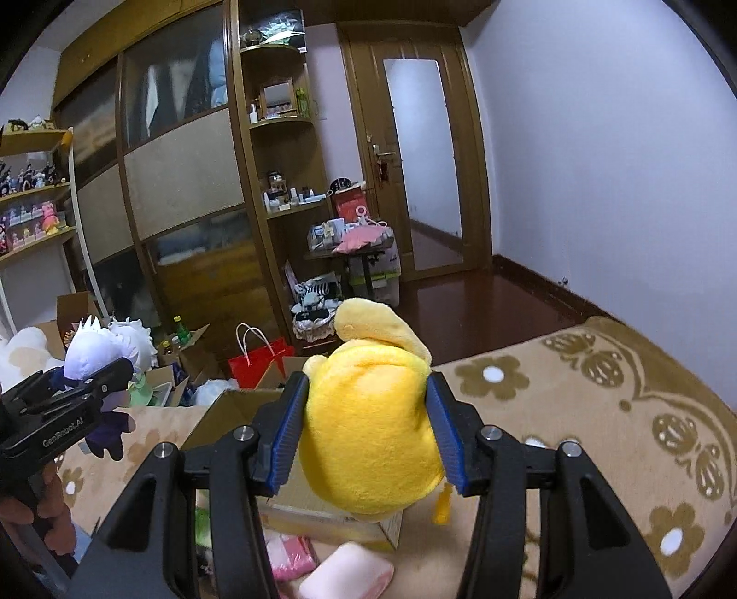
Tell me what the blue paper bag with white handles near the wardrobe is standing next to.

The paper bag with white handles is red, not blue, and it stands beside some cardboard boxes.

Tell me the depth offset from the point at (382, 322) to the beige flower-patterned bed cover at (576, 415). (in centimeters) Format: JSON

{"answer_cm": 17.1}

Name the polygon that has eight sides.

An octagon

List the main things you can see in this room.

Plush toys, grippers, cardboard boxes, a paper bag, shelves, a wardrobe, a door and a patterned cover

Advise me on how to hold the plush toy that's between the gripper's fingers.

Squeeze it gently from both sides, just firmly enough that the soft body doesn't slip.

